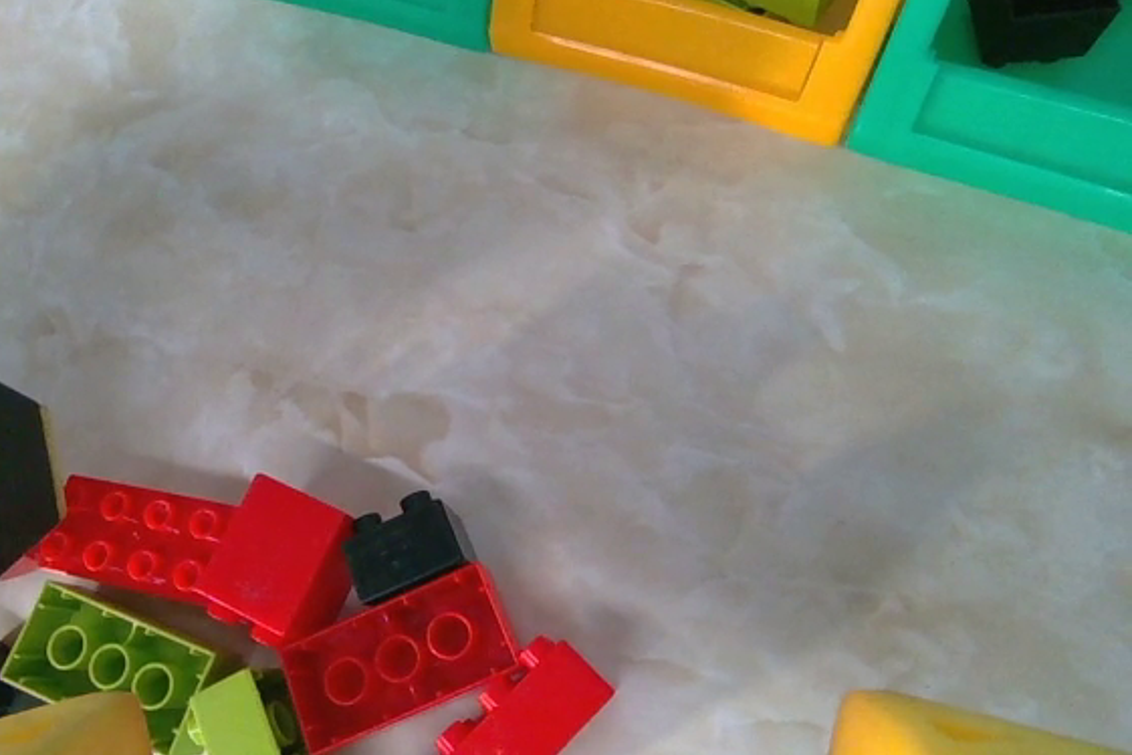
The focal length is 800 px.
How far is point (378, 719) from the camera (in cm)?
21.9
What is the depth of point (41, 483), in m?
0.226
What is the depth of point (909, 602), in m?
0.224
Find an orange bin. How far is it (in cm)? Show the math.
Location: (771, 71)
Endpoints: (493, 41), (882, 41)
Apparent size = 882 - 493 = 389 px
Actual size ~ 12.1 cm
Depth = focal length * actual size / apparent size = 800 * 12.1 / 389 = 24.9 cm
